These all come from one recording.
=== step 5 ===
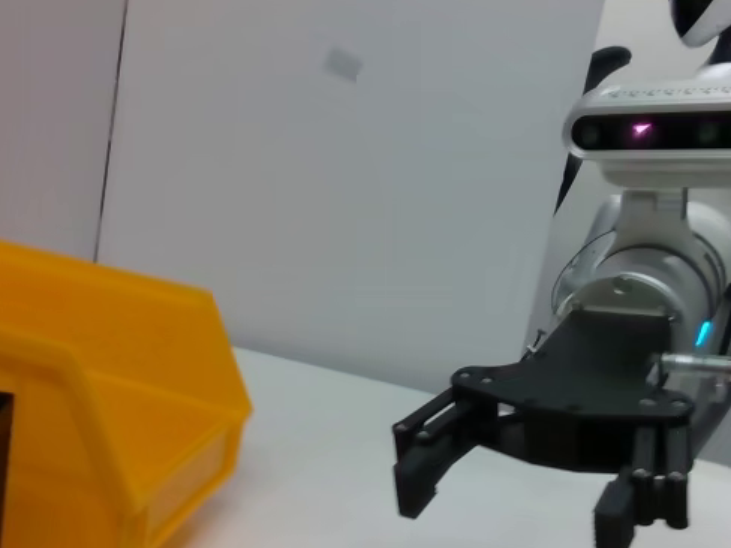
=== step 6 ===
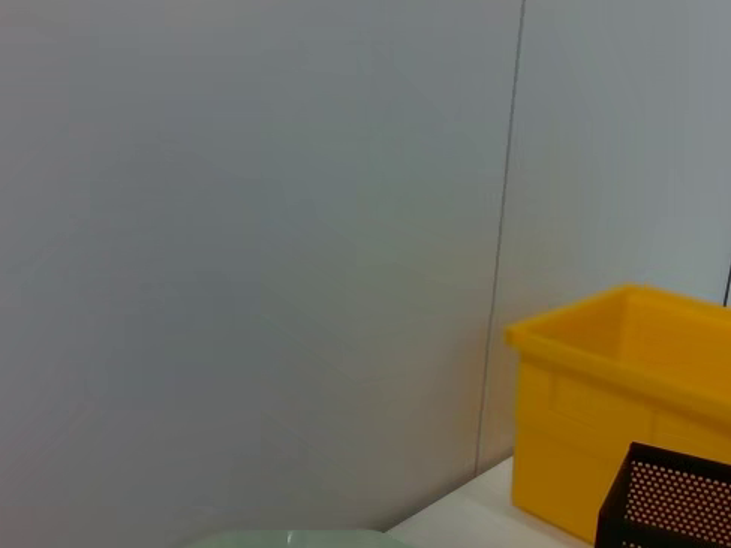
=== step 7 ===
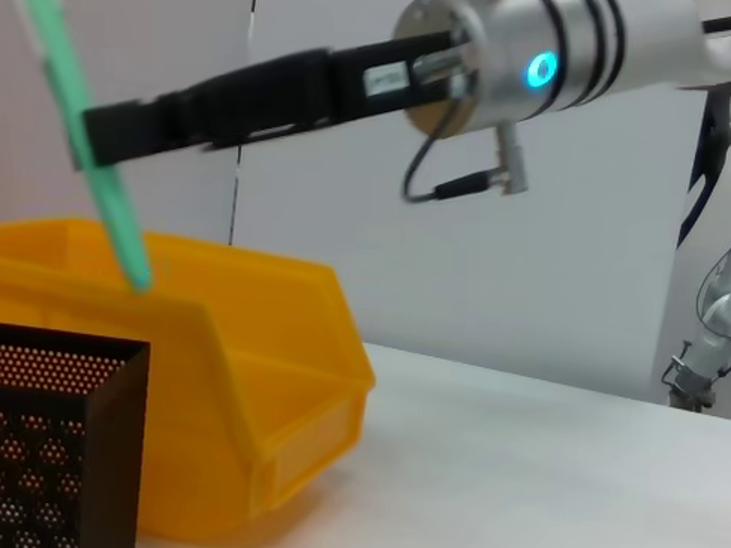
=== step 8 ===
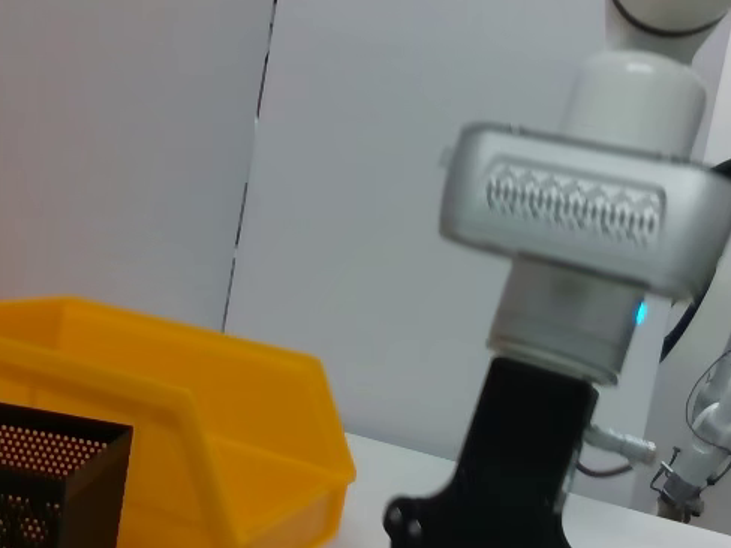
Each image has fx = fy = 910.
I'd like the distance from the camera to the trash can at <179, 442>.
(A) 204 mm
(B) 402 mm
(B)
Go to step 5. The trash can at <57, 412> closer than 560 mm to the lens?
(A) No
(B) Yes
(B)
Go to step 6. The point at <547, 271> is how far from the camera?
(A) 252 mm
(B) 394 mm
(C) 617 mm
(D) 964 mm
(C)
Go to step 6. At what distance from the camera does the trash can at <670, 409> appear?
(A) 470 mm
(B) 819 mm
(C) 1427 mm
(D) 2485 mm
(A)
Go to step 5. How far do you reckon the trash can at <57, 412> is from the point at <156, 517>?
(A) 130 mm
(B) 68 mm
(B)
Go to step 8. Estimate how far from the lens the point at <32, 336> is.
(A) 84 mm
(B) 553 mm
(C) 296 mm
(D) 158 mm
(B)
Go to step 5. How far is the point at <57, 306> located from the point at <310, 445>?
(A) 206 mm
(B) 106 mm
(A)
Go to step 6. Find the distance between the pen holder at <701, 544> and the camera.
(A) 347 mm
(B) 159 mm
(A)
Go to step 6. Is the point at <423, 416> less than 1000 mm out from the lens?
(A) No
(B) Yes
(B)
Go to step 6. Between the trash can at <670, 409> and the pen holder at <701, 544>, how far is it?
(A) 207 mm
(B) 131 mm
(B)
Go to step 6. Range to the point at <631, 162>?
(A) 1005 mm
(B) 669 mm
(B)
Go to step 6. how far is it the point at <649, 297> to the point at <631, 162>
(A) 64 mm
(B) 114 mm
(B)
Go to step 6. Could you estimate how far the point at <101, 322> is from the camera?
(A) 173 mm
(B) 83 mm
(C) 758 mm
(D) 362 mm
(D)
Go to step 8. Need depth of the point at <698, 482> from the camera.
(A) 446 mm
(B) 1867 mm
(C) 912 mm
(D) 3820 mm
(B)
